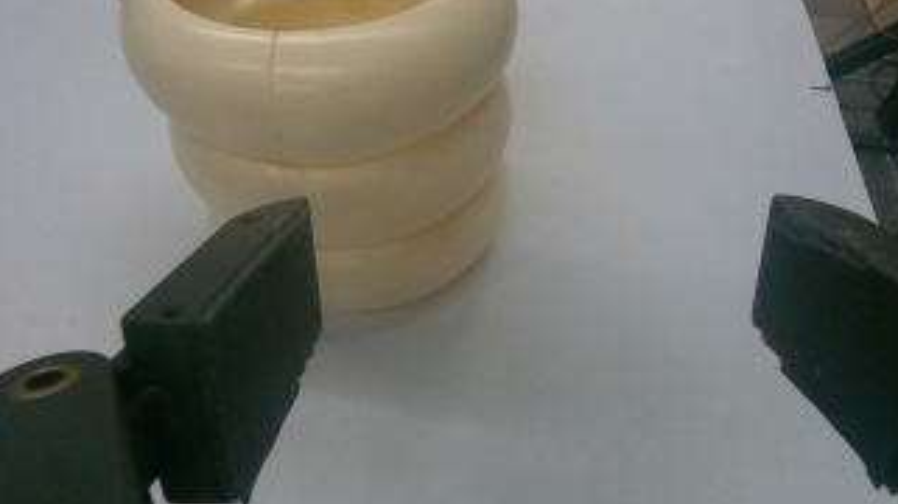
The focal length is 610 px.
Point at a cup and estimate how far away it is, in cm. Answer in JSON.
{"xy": [323, 113], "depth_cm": 13.3}
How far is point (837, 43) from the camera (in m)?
1.70
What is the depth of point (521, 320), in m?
0.20
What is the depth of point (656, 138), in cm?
26.6
